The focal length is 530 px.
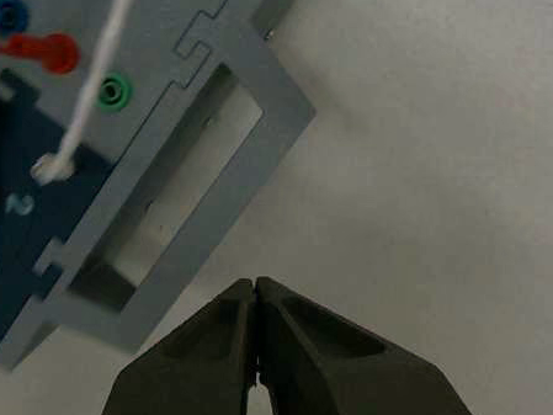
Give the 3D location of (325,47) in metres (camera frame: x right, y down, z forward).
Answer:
(0.023, -0.077, 0.255)

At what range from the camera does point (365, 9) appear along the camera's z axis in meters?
0.251

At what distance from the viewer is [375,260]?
273 mm

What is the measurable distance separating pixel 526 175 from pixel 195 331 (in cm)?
21.6

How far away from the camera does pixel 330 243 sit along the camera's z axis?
0.272 meters

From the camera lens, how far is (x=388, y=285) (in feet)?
0.904

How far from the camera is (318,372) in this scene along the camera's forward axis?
0.083 m

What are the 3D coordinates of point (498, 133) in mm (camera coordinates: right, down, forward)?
(105, -36, 261)

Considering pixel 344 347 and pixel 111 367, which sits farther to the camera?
pixel 111 367

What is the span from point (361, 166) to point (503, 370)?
129 millimetres

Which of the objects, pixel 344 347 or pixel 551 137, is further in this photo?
pixel 551 137

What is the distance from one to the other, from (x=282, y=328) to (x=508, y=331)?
211mm

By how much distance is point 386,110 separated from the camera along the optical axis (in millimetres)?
260

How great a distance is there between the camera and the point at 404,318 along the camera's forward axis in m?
0.279

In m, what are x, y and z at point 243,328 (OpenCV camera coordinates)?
(-0.007, 0.024, 0.105)

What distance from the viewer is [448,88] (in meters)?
0.257

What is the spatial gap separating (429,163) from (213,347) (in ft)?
0.645

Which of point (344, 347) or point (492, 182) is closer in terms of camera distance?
point (344, 347)

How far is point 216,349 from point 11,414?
0.270m

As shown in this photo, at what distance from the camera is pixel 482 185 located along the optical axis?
26.5 centimetres

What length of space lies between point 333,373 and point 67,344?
24.8cm
